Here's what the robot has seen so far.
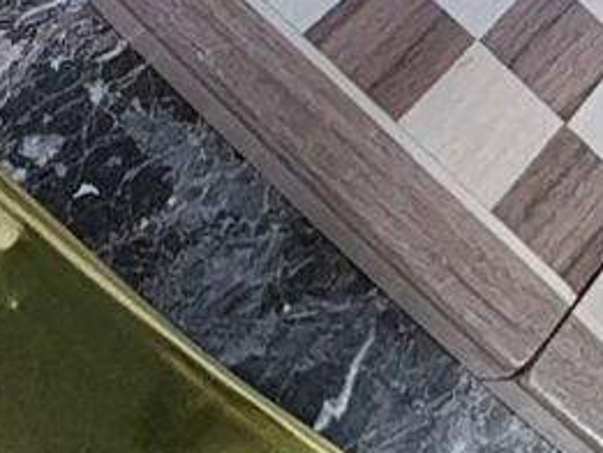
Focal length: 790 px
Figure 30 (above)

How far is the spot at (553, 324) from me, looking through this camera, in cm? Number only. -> 17.3
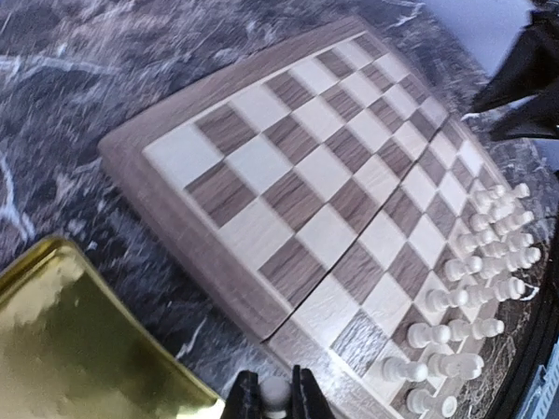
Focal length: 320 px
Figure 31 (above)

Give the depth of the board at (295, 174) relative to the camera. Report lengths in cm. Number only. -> 19.3
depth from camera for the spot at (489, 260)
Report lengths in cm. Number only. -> 21.9
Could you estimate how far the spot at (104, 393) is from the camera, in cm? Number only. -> 13.4
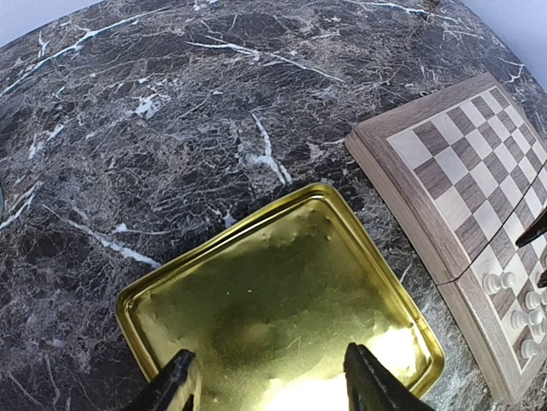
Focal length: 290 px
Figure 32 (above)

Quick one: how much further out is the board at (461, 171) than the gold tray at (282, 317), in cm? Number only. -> 3.7
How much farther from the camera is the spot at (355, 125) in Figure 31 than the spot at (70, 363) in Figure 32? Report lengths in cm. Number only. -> 7.5
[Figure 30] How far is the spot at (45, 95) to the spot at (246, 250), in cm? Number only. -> 6.4
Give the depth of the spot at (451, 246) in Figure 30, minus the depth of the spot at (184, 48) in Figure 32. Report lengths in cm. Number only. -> -9.4
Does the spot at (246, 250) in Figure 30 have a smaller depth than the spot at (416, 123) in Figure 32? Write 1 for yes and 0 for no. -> 1
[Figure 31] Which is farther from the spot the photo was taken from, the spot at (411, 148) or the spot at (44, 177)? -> spot at (411, 148)
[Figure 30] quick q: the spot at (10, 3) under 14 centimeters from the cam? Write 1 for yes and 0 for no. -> 0
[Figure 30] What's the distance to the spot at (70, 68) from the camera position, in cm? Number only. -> 19.6
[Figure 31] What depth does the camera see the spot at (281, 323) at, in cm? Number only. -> 15.9
